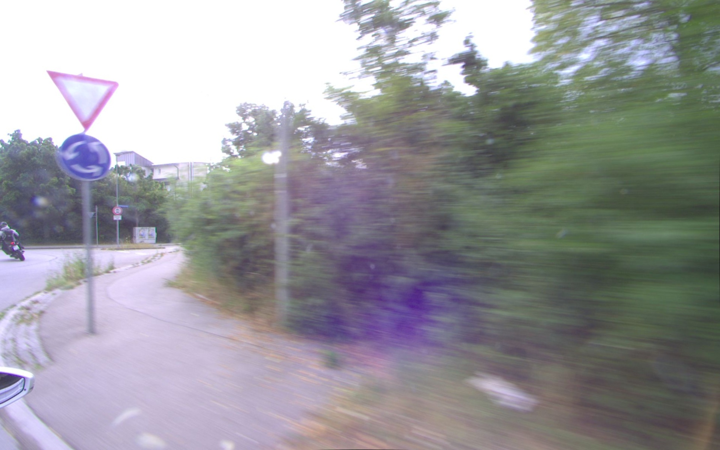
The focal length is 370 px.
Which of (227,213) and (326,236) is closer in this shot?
(326,236)

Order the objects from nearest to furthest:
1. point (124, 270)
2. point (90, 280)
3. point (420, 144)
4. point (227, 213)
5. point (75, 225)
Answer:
point (420, 144) → point (227, 213) → point (90, 280) → point (124, 270) → point (75, 225)

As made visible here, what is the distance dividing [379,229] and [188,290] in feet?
18.1

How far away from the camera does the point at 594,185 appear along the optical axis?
2.88m

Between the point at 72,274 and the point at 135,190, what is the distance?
29.7 metres

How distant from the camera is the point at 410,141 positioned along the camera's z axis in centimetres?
553

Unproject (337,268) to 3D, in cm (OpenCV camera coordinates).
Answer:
(-30, 46, 488)

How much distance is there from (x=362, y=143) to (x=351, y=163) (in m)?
0.36

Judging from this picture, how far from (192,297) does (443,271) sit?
540cm

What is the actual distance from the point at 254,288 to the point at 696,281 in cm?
631

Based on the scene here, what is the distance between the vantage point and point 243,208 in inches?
225

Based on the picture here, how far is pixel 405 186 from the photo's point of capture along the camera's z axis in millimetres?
4627

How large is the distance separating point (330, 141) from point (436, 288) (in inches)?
101

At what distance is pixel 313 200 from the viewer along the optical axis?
5150mm

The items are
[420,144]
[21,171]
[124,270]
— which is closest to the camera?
[420,144]

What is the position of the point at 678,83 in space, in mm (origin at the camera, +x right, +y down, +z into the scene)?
(1707, -766, 1975)

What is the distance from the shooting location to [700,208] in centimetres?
224

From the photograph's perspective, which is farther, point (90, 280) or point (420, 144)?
point (90, 280)

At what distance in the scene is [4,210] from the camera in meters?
31.0

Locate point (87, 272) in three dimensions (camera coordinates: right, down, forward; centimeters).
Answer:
(-806, 116, 1087)

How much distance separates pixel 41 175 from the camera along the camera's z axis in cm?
3183

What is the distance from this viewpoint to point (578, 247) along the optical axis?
91.4 inches
